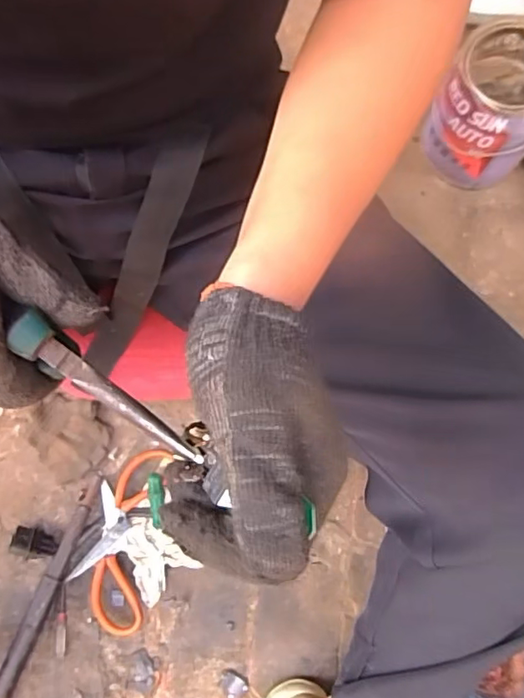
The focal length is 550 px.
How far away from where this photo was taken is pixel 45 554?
0.646 meters

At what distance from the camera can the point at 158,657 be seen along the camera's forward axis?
25.26 inches

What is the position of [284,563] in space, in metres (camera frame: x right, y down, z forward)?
(0.007, 0.071, 0.177)

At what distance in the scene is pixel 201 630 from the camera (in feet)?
2.147

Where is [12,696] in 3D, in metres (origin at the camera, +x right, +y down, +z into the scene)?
(-0.291, 0.406, 0.595)

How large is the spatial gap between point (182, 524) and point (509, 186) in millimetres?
881

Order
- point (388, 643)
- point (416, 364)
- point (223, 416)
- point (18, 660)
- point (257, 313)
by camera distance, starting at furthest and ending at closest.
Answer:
point (18, 660) → point (388, 643) → point (416, 364) → point (257, 313) → point (223, 416)

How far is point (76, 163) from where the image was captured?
37.1 centimetres

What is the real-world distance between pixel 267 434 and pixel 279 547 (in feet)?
0.129

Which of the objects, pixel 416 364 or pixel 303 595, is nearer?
pixel 416 364

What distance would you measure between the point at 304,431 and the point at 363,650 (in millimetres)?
381

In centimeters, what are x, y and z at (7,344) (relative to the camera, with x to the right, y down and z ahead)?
(-10.9, -0.1, 23.3)

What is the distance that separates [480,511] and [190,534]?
0.749 feet

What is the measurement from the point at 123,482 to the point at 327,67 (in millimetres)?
553

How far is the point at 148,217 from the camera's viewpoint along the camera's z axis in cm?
41.1

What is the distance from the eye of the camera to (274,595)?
26.61 inches

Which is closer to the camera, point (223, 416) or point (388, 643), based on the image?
point (223, 416)

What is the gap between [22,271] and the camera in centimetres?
23.9

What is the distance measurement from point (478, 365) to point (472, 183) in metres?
0.595

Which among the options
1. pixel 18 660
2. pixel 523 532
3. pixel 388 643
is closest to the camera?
pixel 523 532

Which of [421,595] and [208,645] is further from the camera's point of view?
[208,645]

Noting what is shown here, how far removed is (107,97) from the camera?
1.088 feet

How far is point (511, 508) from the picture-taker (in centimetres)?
34.8
